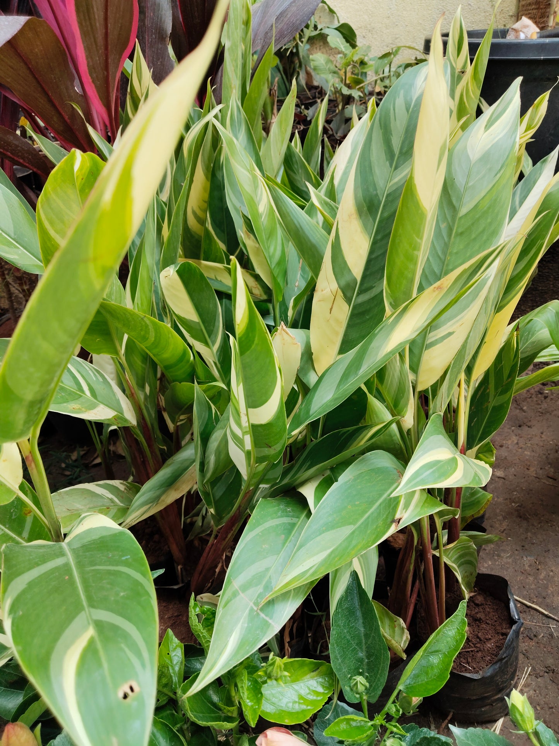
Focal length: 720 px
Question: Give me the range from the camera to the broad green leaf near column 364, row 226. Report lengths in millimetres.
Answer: Its depth is about 641 millimetres.

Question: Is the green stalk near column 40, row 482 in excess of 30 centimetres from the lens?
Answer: yes

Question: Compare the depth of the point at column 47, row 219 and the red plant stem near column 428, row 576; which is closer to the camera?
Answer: The point at column 47, row 219 is the nearer one.

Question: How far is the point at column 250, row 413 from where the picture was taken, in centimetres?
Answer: That's 58.1 centimetres.

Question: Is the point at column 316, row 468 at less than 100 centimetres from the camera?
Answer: yes

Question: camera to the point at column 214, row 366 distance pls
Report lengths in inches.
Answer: It's roughly 29.4 inches from the lens.

